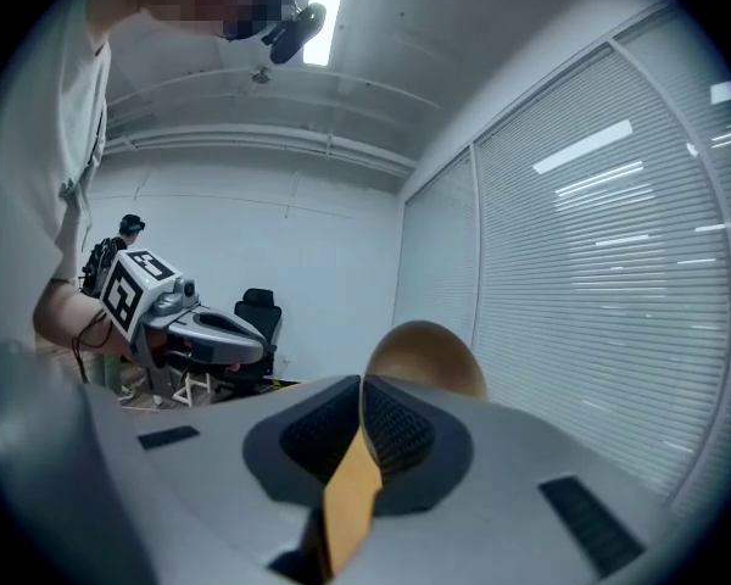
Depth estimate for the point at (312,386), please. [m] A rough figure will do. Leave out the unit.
0.08

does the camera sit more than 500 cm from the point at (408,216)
No

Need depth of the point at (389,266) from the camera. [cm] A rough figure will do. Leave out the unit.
217

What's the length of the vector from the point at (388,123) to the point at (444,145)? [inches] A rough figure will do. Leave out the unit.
46

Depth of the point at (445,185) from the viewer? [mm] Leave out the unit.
1305

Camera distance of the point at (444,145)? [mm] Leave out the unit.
1280

